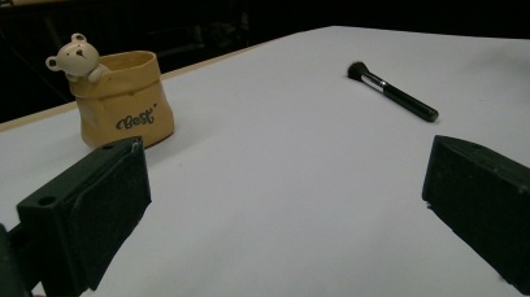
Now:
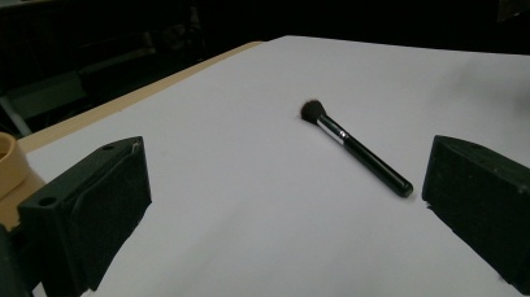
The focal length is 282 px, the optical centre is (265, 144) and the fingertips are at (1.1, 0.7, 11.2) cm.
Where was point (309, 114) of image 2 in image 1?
[355, 72]
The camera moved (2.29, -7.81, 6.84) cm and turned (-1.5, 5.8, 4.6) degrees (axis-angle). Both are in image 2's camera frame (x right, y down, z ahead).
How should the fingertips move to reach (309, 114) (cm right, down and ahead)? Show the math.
Same point in image 1: (355, 72)
Lens distortion: small
Without the rotation = (355, 72) rotated by (1.5, -5.8, -4.6) degrees = (319, 60)
Shift in y = 60 − 114 = -54 px
Pixels from centre = 60 − 144 = -84 px
Depth = (focal length × move down − pixels from centre × move ahead) ÷ shift = (282 × (-7.81) − (-84) × 6.84) ÷ (-54) = (-2202.42 − (-574.56)) ÷ (-54) = -1627.86 ÷ (-54) = 30.1 cm
Right of the camera = (x − centre x) × depth ÷ focal length = (309 − 265) × 30.1 ÷ 282 = 4.7 cm
Down from the camera = (y − centre y) × depth ÷ focal length = (114 − 144) × 30.1 ÷ 282 = -3.2 cm
From the fingertips = (right, down, depth) − fingertips = (4.7, -3.2, 30.1) − (1.1, 0.7, 11.2) = (3.6, -3.9, 18.9) cm
Between the fingers? no
